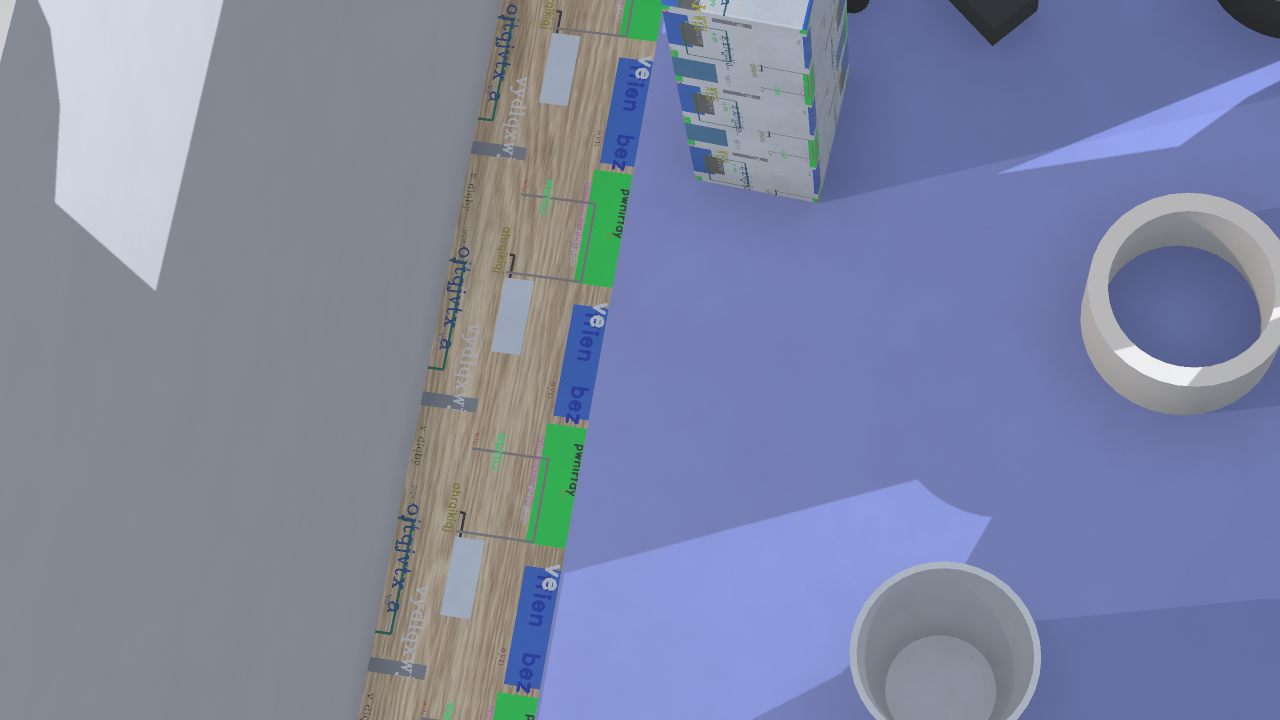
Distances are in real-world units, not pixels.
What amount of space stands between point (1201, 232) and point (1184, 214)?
0.95 inches

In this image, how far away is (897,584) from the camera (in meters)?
1.097

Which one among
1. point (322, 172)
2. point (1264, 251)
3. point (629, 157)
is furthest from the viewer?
point (629, 157)

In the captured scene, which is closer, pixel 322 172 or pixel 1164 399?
pixel 1164 399

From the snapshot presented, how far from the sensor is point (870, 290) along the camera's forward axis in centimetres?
123.1

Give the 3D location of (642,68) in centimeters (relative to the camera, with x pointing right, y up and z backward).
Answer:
(0.2, 25.2, -219.5)

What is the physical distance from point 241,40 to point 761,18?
54.3cm

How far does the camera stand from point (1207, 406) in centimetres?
118.8

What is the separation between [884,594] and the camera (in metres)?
1.096

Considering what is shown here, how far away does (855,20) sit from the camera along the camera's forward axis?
1.274 metres

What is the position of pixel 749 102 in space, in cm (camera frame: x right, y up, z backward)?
(4.9, 11.6, -114.2)

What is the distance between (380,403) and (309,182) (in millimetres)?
323

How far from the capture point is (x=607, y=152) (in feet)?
7.138

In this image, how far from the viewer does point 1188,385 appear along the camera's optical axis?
1.154 m

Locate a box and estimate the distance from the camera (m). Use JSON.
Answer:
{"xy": [760, 89], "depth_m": 1.124}

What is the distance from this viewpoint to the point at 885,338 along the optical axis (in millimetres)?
1224

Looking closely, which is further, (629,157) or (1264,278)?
(629,157)

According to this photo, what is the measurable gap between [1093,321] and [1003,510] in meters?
0.099
